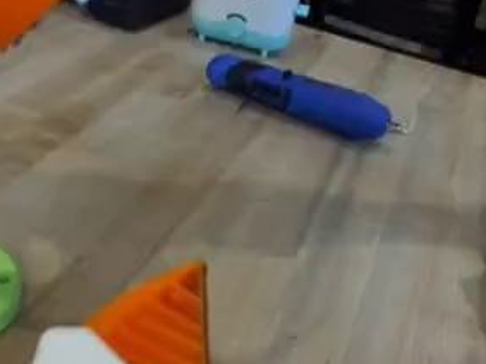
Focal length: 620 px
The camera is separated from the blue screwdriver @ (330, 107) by 0.636m.
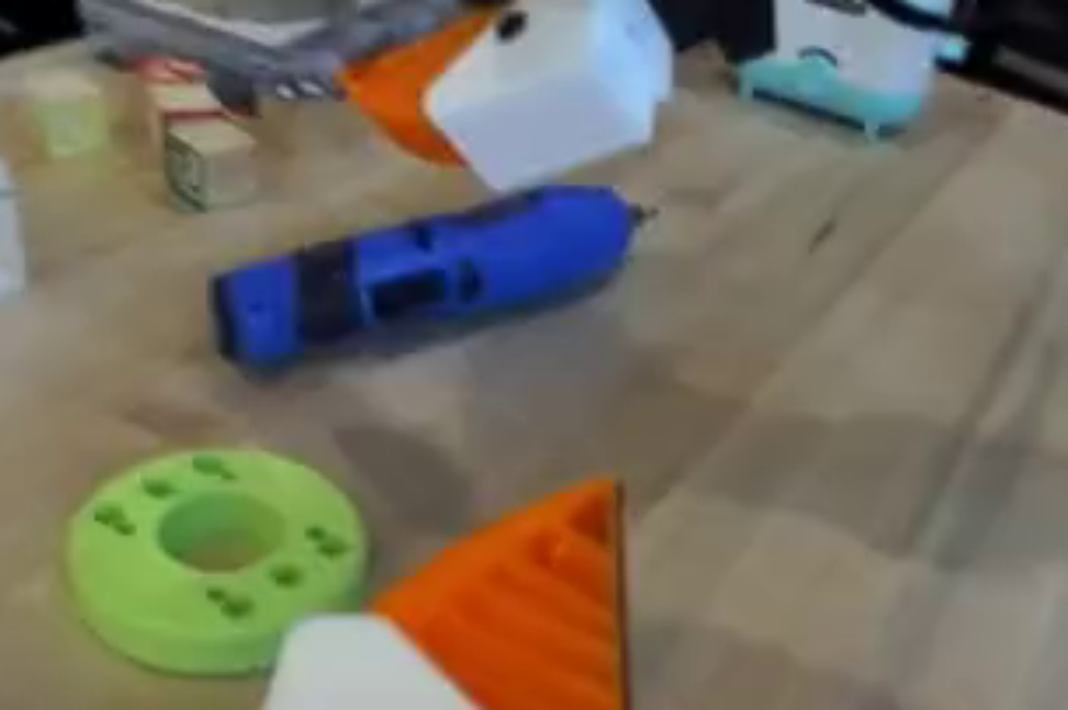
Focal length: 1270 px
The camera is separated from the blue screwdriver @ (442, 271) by 0.519m.
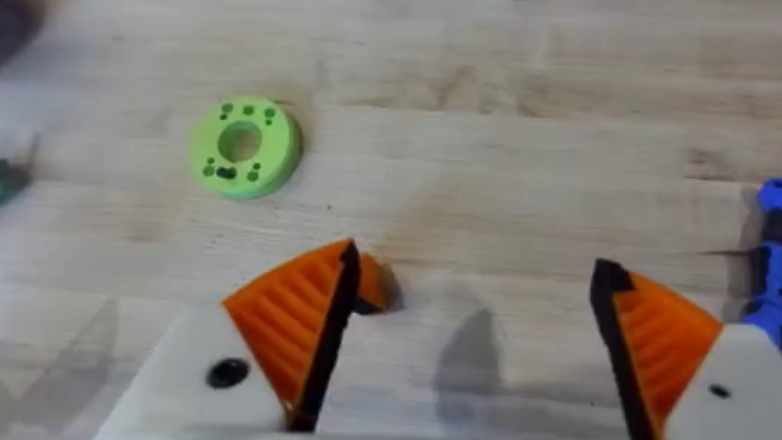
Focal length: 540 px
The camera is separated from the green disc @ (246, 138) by 0.460m.
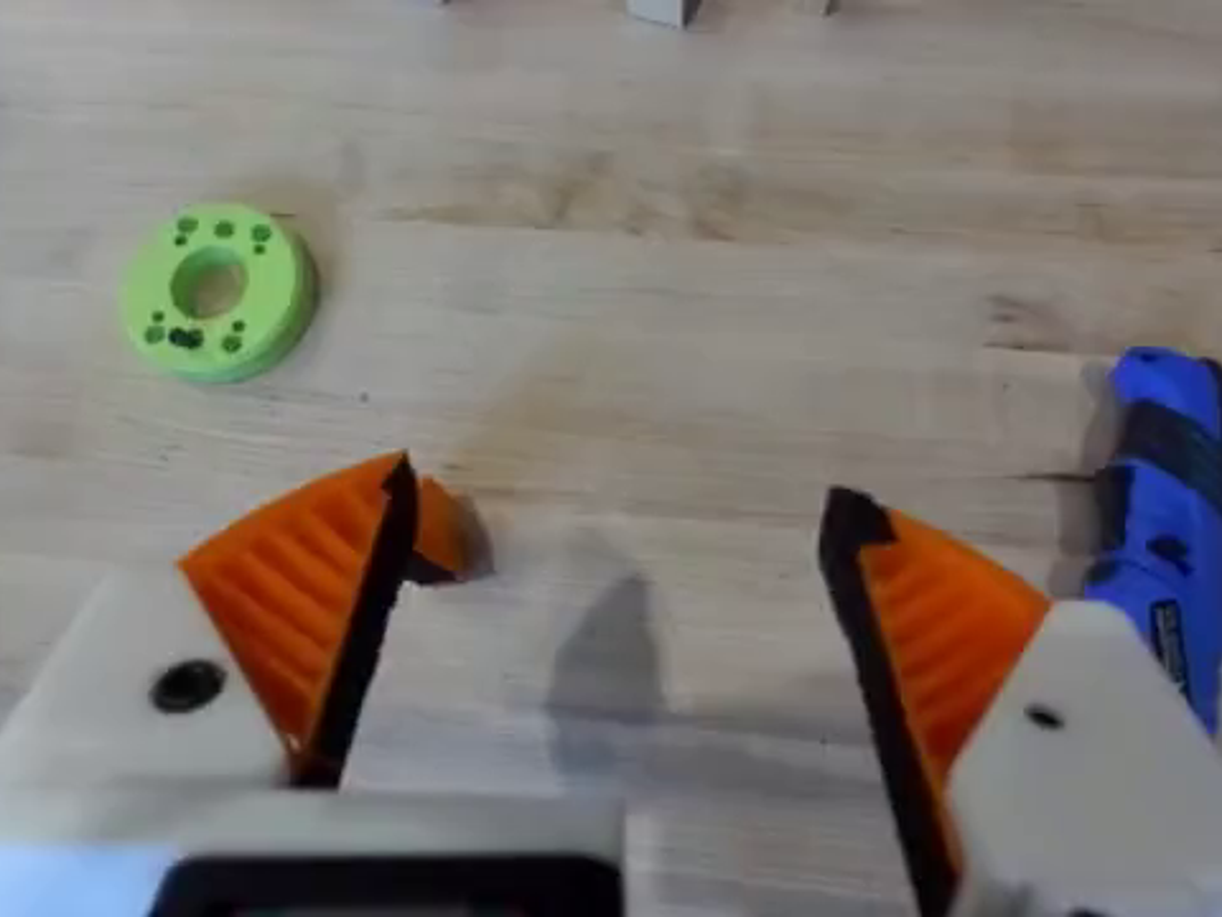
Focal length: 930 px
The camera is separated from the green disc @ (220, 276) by 0.461m.
